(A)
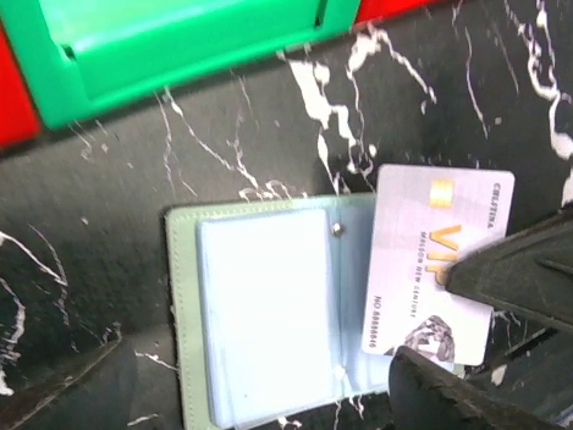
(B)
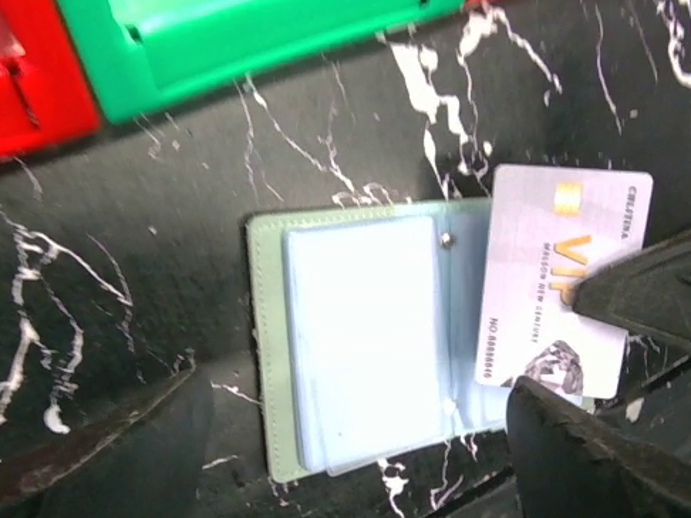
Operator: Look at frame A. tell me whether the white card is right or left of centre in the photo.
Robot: Right.
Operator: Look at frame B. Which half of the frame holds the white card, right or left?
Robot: Right.
